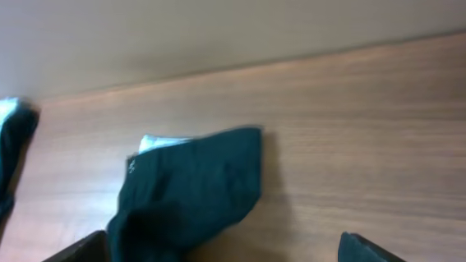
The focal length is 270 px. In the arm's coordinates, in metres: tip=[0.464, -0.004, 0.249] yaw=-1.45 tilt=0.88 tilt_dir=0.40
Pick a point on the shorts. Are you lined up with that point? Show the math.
Shorts: pixel (184, 206)
Where the gripper would land if lowered vertically: (300, 257)
Offset right in the image: about -0.155 m
Offset up in the image: about 0.068 m
Image right, in the arm's axes = (cos(yaw), sin(yaw)) = (cos(-1.45), sin(-1.45)) = (0.121, -0.993)
Image up, in the arm's axes = (-sin(yaw), cos(yaw)) = (0.993, 0.121)
Move = offset right * image right + offset up * image up = -0.155 * (0.121, -0.993) + 0.068 * (0.993, 0.121) = (0.049, 0.162) m
New position = tip + move = (0.464, -0.004) + (0.049, 0.162) = (0.513, 0.158) m
Length of the move = sqrt(0.049^2 + 0.162^2) = 0.169 m
Lined up (within 0.02 m)? 0.169 >= 0.02, so no
